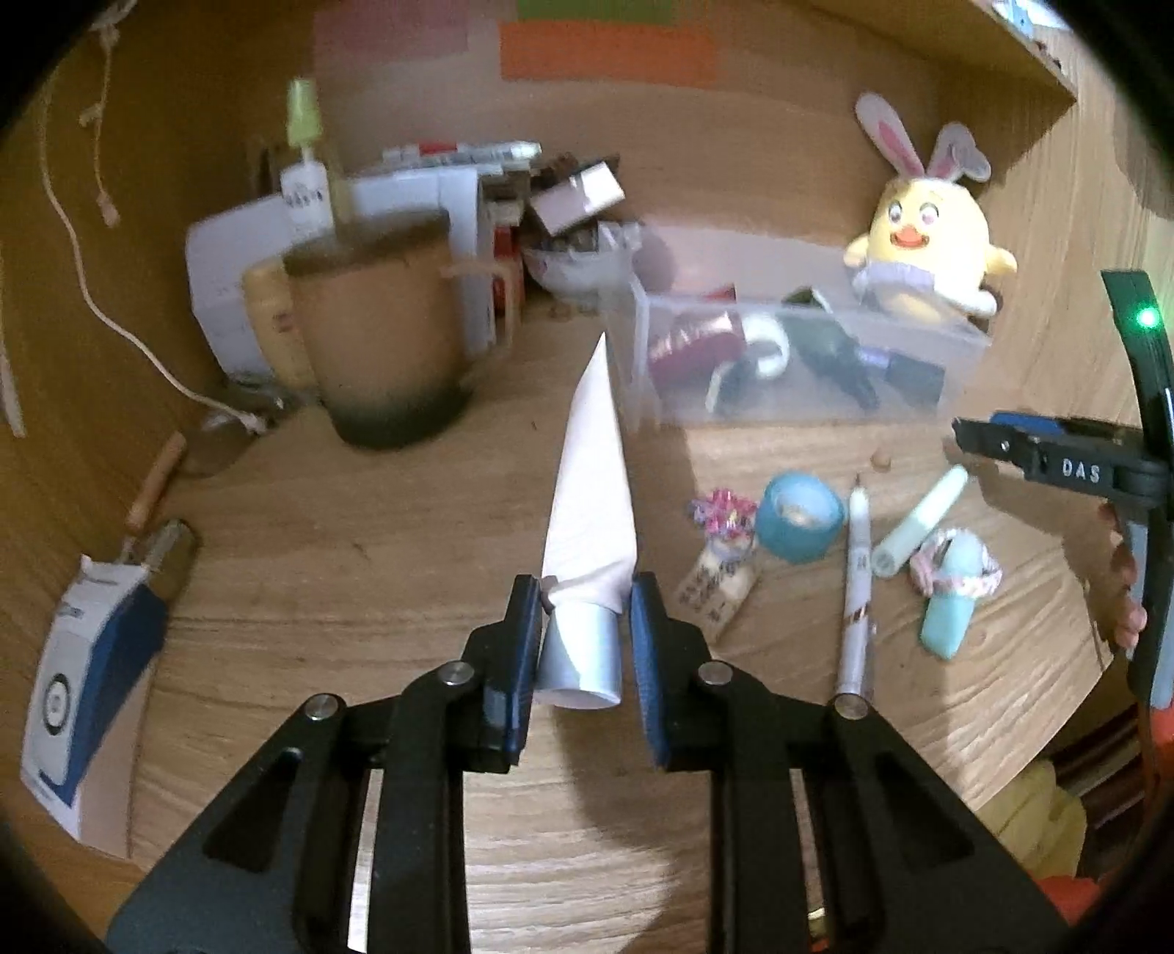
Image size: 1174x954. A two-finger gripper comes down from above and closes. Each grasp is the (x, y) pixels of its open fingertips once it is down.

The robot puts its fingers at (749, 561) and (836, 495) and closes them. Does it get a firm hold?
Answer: Yes

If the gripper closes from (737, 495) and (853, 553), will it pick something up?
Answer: Yes

